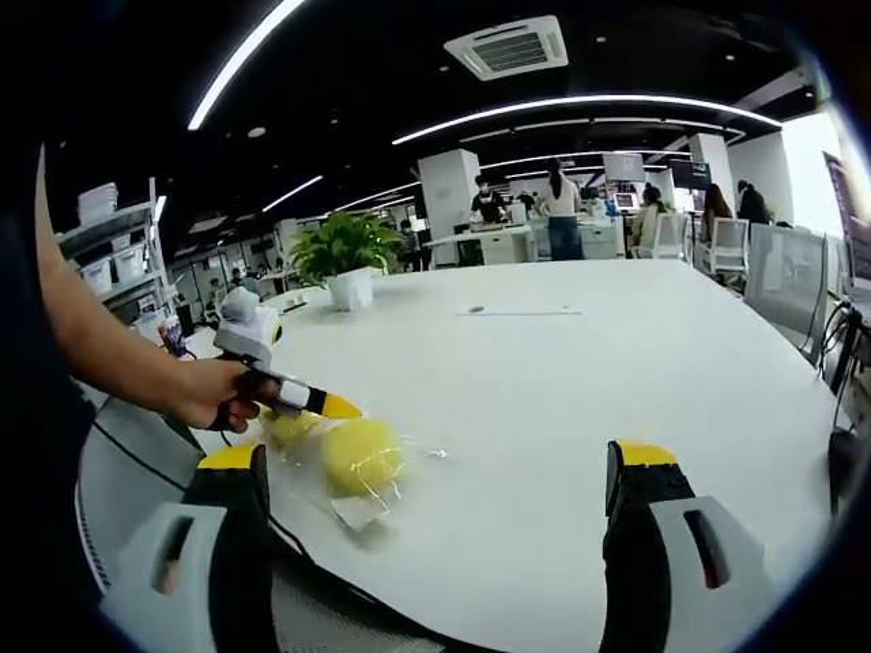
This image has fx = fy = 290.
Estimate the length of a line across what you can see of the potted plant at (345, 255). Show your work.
True size ~ 30.1 cm
Edge pixels: (323, 285), (378, 213)
Size in the image = sqrt((378 - 323)**2 + (285 - 213)**2) = 91 px
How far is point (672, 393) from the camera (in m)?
0.253
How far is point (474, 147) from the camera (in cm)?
514.2
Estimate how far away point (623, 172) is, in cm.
234.8
